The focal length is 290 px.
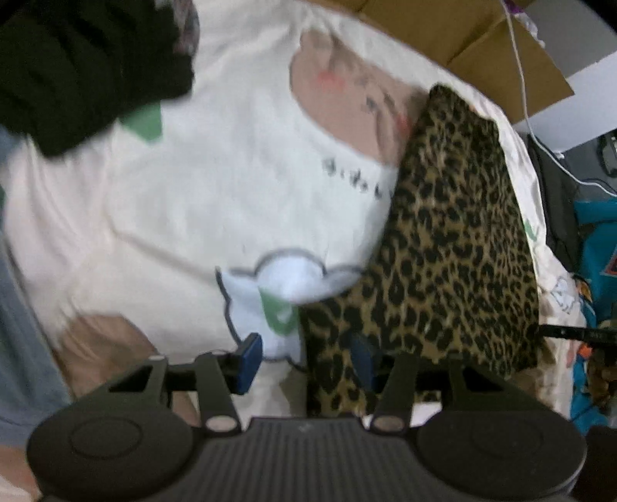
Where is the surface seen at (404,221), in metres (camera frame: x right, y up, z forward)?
(0.095, 0.043, 0.266)

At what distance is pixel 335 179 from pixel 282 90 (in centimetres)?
11.6

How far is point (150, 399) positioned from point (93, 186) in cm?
20.9

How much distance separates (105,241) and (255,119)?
176 mm

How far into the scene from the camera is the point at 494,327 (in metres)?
0.29

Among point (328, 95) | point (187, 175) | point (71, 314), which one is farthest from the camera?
point (328, 95)

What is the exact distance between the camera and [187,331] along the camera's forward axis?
198 millimetres

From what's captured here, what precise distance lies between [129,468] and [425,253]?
0.29m

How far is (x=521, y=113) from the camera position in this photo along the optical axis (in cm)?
45.0

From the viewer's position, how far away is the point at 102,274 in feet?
0.59

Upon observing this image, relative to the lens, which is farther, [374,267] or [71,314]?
[374,267]

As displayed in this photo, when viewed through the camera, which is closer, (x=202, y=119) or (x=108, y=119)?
(x=108, y=119)

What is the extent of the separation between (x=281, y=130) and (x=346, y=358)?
0.21 metres

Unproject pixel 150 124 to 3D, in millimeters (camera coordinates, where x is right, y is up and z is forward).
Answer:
(-138, 125, 206)

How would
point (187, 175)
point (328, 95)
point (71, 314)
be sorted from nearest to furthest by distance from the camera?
point (71, 314), point (187, 175), point (328, 95)

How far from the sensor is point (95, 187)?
0.609ft

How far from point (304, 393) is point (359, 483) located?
18.1 cm

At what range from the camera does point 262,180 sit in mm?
245

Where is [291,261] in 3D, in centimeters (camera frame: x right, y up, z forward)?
(-1.2, 0.3, 24.0)

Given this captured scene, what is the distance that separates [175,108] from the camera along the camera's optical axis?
221 mm

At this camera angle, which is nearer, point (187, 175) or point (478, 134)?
point (187, 175)

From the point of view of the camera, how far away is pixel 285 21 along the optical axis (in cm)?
29.0

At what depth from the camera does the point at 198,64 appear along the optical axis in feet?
0.77
